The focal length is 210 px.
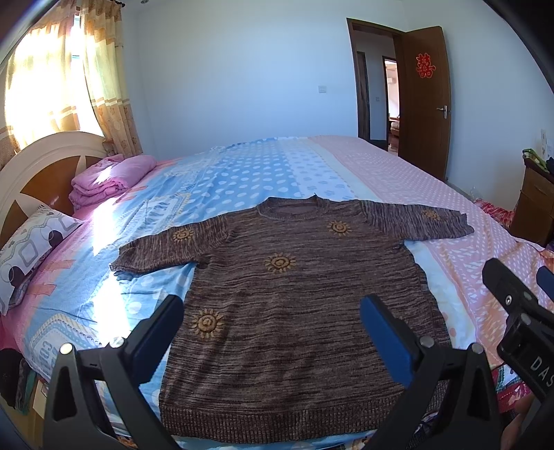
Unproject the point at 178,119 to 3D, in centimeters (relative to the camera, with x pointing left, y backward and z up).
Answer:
(107.6, -202.6, 135.4)

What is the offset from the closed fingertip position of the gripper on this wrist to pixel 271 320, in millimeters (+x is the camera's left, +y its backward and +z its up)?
(-1, -150, -83)

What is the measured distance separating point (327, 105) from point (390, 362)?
2594mm

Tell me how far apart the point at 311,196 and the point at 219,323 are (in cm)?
41.1

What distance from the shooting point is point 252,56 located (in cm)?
169.9

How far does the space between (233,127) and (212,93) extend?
18.94 inches

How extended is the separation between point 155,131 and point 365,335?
2747 mm

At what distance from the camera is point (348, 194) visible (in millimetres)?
575

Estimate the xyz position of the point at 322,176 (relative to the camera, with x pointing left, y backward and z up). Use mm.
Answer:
(-182, -704, 209)

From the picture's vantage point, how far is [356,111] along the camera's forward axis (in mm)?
2081

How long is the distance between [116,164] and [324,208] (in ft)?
4.517

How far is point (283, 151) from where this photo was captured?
3.516ft

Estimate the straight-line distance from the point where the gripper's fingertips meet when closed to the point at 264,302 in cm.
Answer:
18.8

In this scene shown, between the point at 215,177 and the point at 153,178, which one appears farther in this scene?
the point at 153,178

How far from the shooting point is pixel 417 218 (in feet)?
1.398

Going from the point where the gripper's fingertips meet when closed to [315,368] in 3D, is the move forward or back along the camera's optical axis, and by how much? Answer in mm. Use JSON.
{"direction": "forward", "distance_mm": 90}

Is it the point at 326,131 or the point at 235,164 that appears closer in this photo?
the point at 235,164

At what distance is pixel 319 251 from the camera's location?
0.384 meters

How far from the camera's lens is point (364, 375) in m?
0.202

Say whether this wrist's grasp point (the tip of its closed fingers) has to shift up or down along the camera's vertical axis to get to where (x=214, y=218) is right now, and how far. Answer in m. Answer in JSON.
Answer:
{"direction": "up", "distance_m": 0.080}

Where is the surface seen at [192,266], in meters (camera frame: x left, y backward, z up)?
(0.156, -0.398, -0.060)

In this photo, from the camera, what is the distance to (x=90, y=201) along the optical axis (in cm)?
90.1

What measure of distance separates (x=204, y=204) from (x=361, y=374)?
0.607 m

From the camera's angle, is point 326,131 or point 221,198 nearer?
point 221,198

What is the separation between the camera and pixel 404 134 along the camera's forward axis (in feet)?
7.487

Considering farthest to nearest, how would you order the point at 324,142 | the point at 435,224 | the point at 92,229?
1. the point at 324,142
2. the point at 92,229
3. the point at 435,224

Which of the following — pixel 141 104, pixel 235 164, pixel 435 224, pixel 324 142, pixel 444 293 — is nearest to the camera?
pixel 444 293
